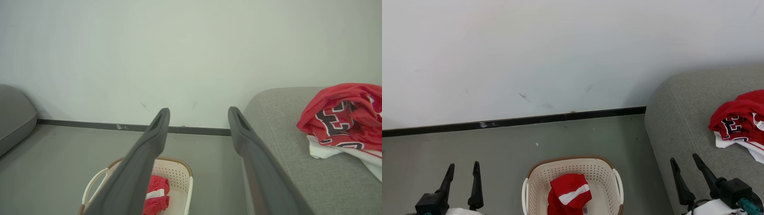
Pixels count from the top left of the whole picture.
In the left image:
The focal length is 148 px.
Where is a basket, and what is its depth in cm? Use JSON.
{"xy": [179, 163], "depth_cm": 47.6}
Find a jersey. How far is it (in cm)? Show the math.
Location: (343, 116)
Edges: (338, 146), (344, 83)
Span in the image = √((344 − 338)² + (146 − 83)²) = 63 px
Physical span ≈ 9.3 cm
Distance = focal length × physical span / span in the image = 148 × 9.3 / 63 = 21.8 cm
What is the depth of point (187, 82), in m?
0.616
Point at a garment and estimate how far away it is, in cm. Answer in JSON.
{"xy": [156, 190], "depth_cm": 45.3}
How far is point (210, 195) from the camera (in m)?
0.525
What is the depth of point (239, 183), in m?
0.551
